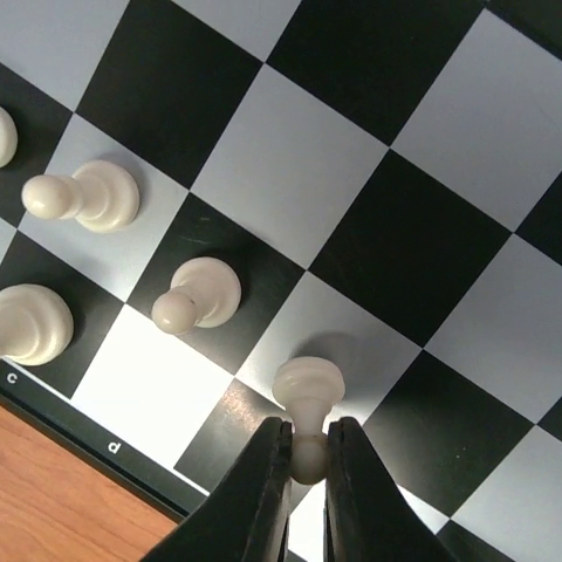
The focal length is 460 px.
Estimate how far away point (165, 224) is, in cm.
10.4
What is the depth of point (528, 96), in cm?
9.1
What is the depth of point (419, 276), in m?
0.10
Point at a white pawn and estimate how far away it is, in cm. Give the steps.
Position in the image: (98, 196)
Endpoints: (31, 179), (137, 206)
Size in pixels = √((137 − 31)² + (206 − 179)²) = 109 px
Real size ≈ 2.3 cm
Distance = focal length × real size / size in pixels = 460 × 2.3 / 109 = 9.7 cm
